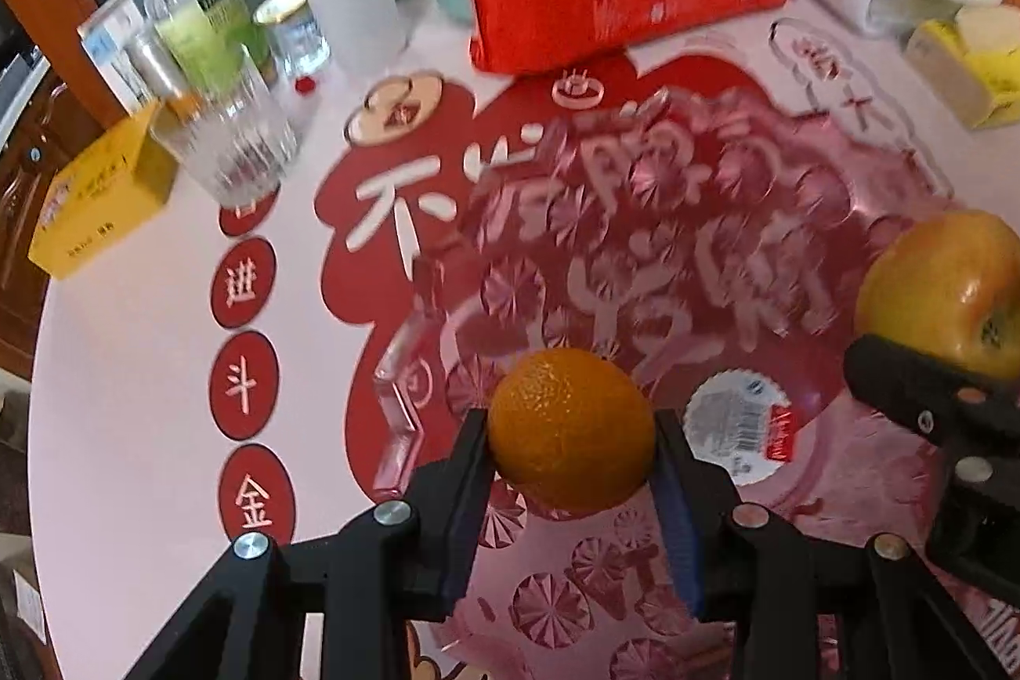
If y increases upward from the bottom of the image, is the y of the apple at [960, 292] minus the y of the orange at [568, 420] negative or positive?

Positive

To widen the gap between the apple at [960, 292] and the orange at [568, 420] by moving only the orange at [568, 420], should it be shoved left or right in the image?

Left

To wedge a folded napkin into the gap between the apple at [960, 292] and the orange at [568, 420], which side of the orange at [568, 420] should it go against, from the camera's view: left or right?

Right

